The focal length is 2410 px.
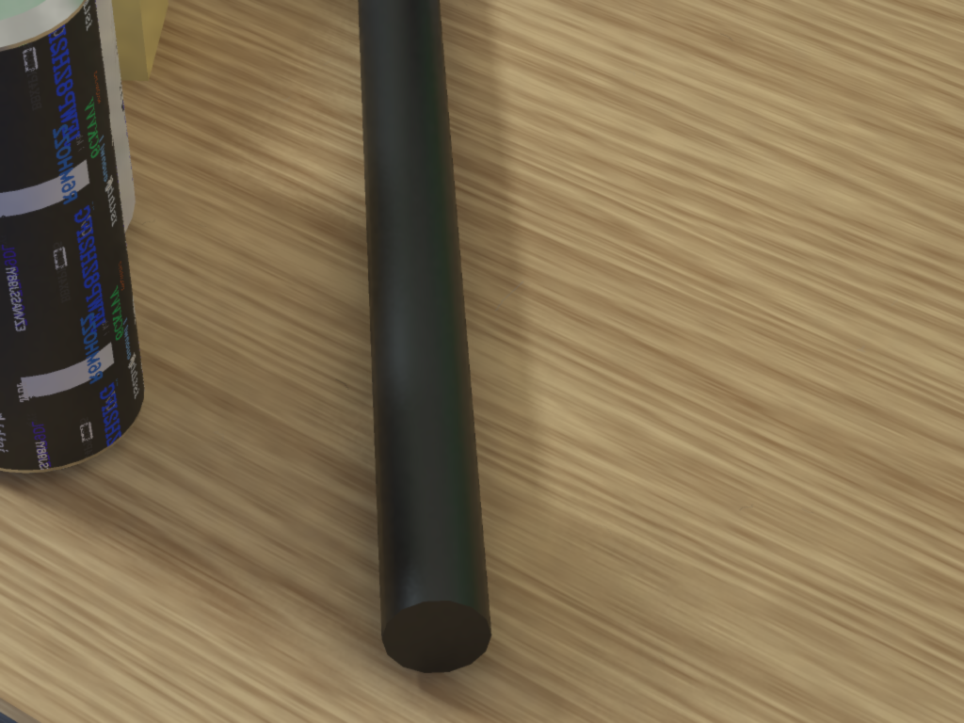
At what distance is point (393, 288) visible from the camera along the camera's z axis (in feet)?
2.039

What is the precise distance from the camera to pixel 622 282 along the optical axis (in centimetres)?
66.0

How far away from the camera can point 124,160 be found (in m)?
0.658

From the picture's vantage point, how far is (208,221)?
0.680m

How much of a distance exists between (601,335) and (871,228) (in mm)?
90

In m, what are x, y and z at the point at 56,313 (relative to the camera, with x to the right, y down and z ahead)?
(-0.100, -0.011, 0.569)

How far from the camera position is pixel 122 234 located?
0.582 metres

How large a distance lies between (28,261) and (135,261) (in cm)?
11.2

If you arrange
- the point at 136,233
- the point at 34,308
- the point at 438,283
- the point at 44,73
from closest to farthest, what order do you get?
the point at 44,73 < the point at 34,308 < the point at 438,283 < the point at 136,233

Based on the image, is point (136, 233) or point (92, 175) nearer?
point (92, 175)

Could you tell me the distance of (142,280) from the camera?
2.168 feet

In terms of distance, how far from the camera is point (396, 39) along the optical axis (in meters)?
0.702

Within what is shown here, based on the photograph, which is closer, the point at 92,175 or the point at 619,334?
the point at 92,175

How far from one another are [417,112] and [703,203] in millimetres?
85

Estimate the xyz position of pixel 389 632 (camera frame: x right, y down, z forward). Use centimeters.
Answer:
(-2.1, 6.1, 54.5)

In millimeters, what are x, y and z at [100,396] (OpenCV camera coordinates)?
(-94, 9, 593)

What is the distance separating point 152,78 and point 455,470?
8.49 inches

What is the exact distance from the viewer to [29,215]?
0.547 m

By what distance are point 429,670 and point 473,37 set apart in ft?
0.849

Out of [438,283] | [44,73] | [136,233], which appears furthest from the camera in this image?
[136,233]

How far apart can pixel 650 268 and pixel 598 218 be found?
2.6cm

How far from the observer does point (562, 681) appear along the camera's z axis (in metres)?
0.555

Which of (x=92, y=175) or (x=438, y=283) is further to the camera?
(x=438, y=283)
